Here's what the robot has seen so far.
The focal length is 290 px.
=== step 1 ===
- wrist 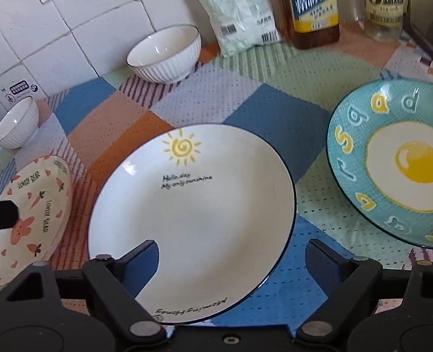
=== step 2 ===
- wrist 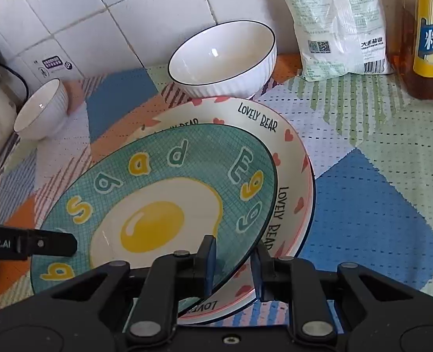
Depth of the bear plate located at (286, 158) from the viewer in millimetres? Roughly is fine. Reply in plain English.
Close to 217 millimetres.
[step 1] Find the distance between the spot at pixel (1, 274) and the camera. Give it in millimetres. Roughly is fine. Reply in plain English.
I'd say 298 millimetres.
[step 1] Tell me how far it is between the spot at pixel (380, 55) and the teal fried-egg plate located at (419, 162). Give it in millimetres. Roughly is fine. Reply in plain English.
~204 millimetres
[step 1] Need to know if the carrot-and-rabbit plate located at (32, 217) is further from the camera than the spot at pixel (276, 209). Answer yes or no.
Yes.
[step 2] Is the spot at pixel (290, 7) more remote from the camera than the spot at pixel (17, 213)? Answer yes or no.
No.
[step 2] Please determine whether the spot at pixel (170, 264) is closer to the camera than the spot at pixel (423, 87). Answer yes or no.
Yes.
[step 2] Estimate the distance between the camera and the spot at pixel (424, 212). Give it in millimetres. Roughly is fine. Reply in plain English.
That's 187 millimetres.
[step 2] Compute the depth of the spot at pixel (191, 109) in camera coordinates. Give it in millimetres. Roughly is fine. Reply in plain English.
Estimated at 280 millimetres.
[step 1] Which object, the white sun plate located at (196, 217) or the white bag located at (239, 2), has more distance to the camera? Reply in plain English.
That's the white bag.
